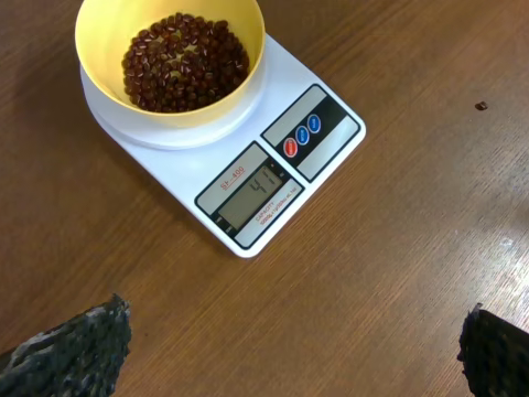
With the gripper as reference, the bowl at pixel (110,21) sits to the left.
The TCP must translate sideways to align with the scale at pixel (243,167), by 4.5cm to the left.
Judging by the wrist camera, the tool tip reaches alignment with the bowl by moving up.
